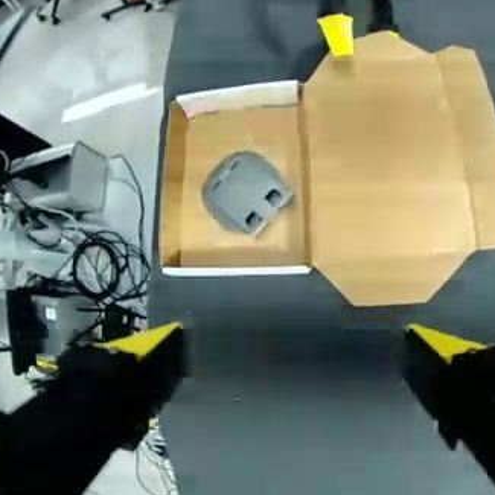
- the stand located at <245, 191> width (real) (inches): 3.3
- the stand located at <245, 191> distance from lens (inches): 12.7
